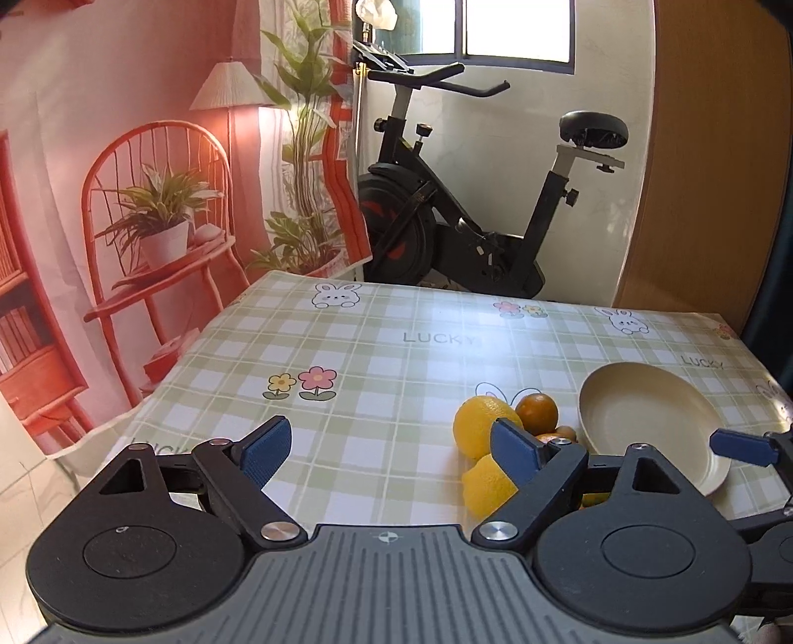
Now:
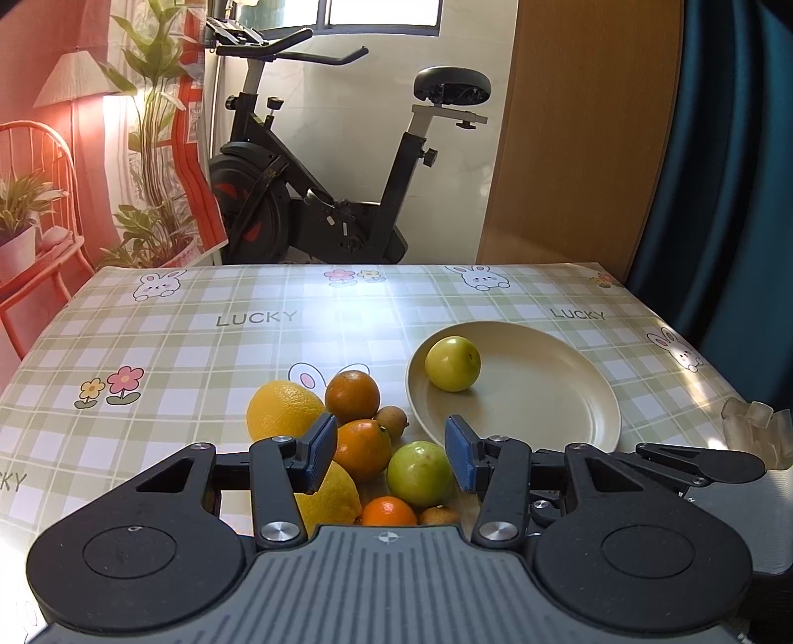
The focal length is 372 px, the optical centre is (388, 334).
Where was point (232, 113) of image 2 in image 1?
[380, 135]
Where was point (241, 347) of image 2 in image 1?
[430, 363]
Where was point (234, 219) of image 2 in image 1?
[379, 237]
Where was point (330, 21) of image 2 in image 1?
[467, 51]
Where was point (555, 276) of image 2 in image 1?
[685, 325]
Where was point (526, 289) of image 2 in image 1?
[662, 336]
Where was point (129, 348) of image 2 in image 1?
[317, 351]
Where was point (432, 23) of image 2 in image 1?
[566, 60]
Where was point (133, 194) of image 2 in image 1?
[285, 203]
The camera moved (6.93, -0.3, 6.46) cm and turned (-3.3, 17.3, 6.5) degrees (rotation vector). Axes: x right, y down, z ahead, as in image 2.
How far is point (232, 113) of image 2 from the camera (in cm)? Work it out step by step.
In image 1: (380, 135)
Lens distortion: too large to triangulate
Estimated depth ≈ 104.2 cm
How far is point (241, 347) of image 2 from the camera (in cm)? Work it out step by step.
In image 1: (430, 363)
Lens distortion: too large to triangulate
Estimated depth ≈ 34.8 cm
